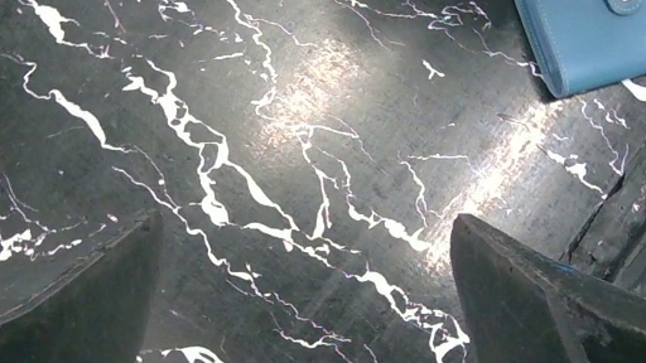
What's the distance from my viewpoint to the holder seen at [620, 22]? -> 12.8 inches
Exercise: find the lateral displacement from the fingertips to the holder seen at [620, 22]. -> 7.4 inches to the right
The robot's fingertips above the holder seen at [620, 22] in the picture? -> no
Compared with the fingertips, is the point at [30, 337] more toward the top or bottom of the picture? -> bottom
